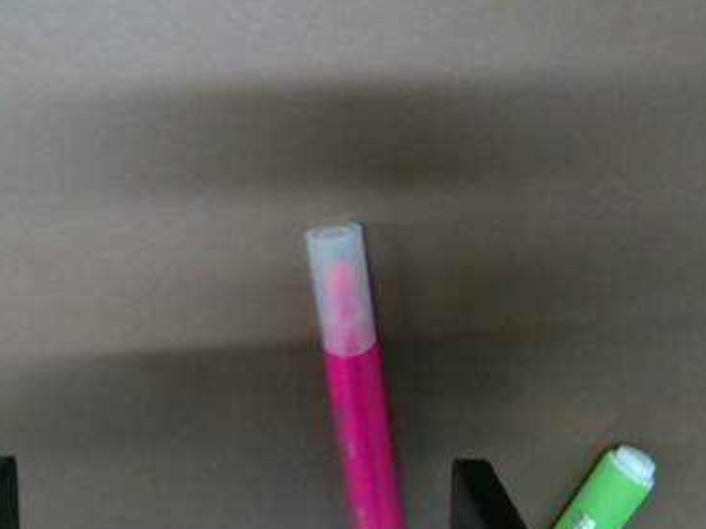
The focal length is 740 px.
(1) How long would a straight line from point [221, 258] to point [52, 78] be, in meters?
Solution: My estimate is 0.068 m.
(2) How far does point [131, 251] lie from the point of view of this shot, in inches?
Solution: Point [131, 251] sits about 8.1 in away.
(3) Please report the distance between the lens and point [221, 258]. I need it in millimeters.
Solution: That's 210 mm.
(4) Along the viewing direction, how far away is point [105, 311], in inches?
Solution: Depth: 8.3 in.
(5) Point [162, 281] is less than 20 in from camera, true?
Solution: Yes
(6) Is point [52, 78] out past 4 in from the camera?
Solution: Yes
